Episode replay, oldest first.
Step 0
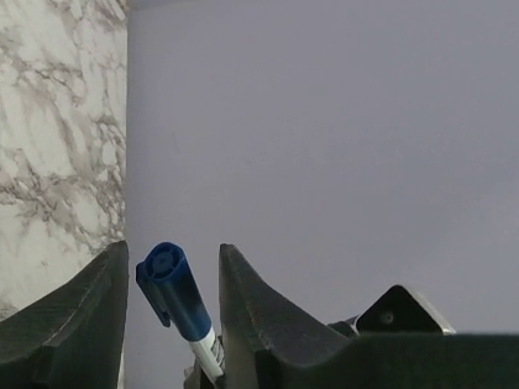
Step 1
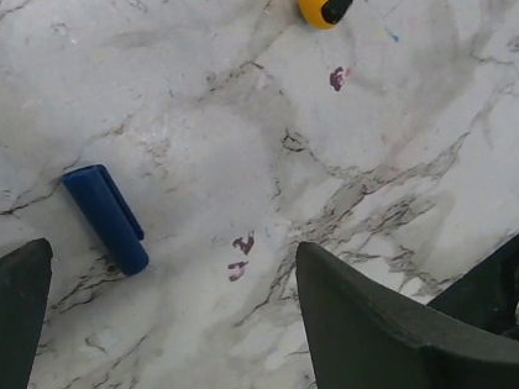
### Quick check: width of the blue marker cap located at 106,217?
0.014m

